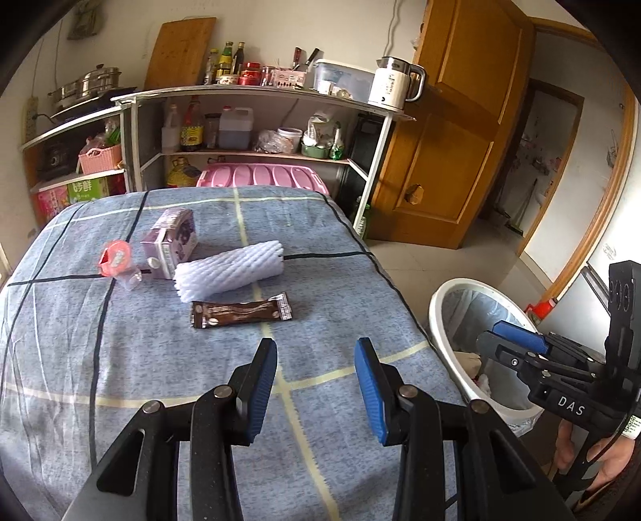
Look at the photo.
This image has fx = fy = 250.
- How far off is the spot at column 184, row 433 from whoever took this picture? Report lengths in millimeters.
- Approximately 63 mm.
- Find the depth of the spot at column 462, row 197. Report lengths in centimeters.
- Approximately 128.1 cm.
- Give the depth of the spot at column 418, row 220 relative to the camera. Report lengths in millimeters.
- Approximately 1353 mm.
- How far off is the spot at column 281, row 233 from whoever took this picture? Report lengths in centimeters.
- Approximately 33.5 cm.
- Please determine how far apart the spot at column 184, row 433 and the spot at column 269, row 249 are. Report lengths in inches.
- Approximately 7.9 in.
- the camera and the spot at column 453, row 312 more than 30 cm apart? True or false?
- True.
